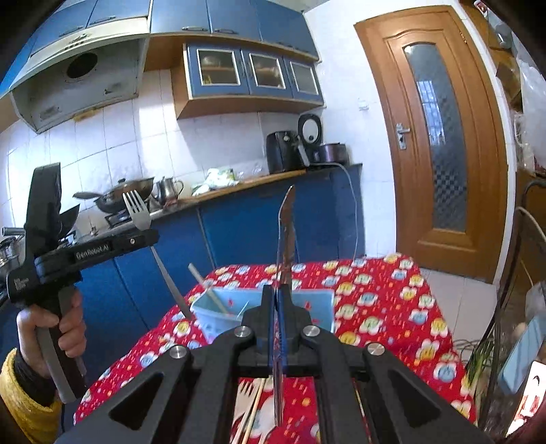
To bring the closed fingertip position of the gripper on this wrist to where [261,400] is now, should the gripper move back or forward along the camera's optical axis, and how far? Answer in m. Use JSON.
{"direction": "forward", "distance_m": 0.081}

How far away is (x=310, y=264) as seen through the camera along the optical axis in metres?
0.547

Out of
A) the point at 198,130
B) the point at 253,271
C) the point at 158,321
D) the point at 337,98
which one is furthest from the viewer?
the point at 337,98

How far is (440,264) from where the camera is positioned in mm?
1120

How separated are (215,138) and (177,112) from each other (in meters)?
0.326

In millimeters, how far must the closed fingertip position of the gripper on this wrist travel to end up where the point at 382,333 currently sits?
248

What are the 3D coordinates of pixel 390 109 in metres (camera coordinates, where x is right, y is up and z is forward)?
(0.785, 0.855, 1.051)

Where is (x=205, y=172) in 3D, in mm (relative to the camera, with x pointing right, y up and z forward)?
(-441, 418, 1257)

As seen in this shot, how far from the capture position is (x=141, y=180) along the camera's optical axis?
747 mm

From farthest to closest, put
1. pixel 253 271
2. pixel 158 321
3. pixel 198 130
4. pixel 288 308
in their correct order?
pixel 198 130
pixel 158 321
pixel 253 271
pixel 288 308

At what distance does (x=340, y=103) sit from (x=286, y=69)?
1.622 feet

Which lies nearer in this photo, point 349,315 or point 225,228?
point 349,315

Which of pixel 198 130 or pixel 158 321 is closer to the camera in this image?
pixel 158 321

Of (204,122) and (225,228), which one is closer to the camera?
(225,228)

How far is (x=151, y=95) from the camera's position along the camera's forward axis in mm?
922

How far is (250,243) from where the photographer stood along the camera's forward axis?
37.47 inches

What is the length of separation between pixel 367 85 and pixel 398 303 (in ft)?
4.921

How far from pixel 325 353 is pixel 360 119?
1637 mm

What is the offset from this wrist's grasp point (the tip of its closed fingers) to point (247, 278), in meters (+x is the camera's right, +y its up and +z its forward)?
(-0.071, -0.072, 0.410)

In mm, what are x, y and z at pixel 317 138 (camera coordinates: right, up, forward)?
(351, 798, 1544)

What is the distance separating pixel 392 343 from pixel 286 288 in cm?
25.2

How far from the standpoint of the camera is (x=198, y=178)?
1.234 meters

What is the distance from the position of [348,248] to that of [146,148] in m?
1.532

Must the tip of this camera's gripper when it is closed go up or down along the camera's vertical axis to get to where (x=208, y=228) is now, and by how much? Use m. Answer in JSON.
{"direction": "up", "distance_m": 0.072}

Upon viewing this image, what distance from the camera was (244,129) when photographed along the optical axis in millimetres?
1366

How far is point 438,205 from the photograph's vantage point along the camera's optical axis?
41.73 inches

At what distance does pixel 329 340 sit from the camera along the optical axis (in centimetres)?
7.3
